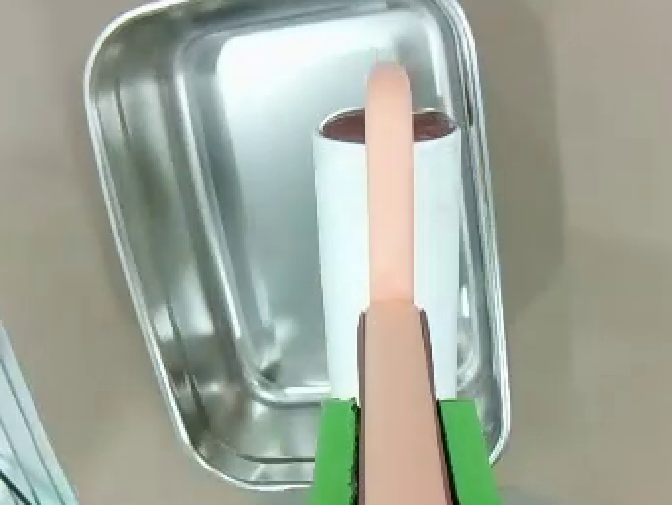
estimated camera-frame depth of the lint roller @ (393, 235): 0.174 m
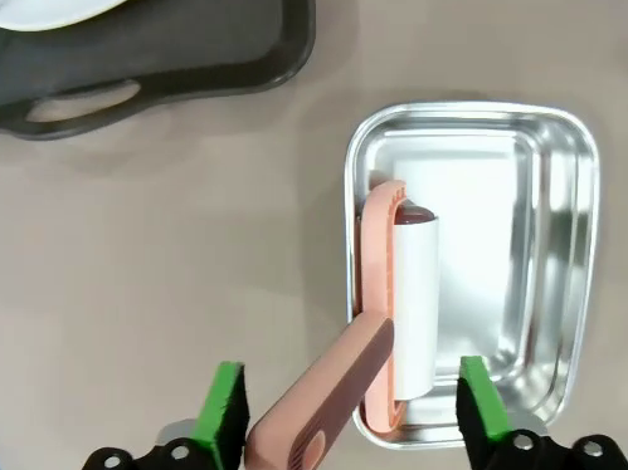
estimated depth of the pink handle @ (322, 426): 0.141 m
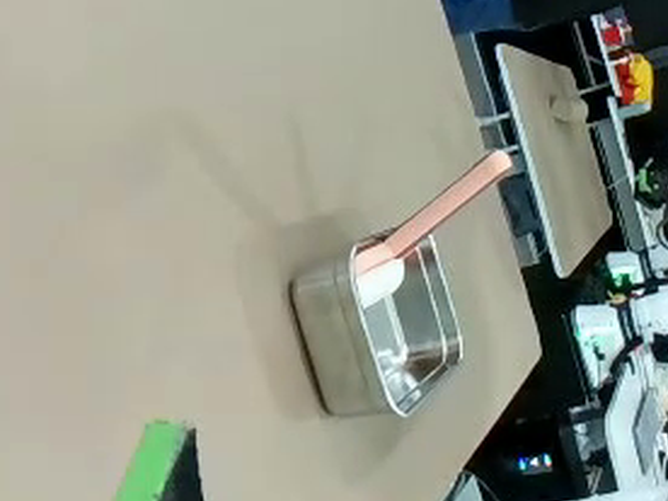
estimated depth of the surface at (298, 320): 0.615 m
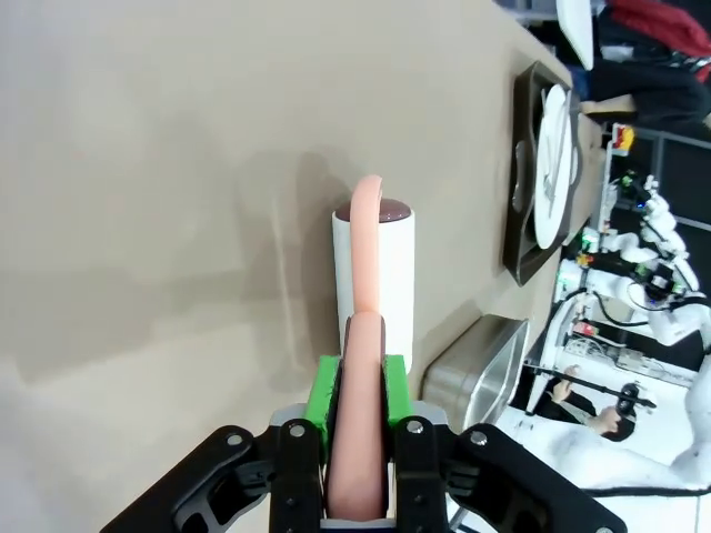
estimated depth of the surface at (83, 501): 0.131 m
